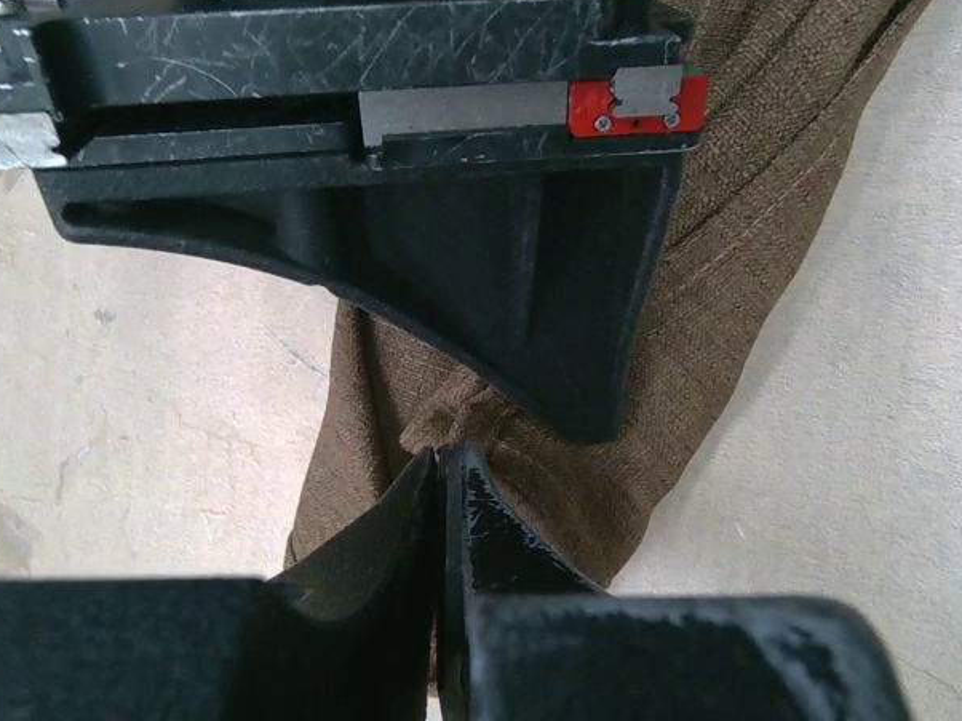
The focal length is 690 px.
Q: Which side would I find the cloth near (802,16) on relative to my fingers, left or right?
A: right
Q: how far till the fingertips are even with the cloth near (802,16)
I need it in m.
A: 0.077 metres
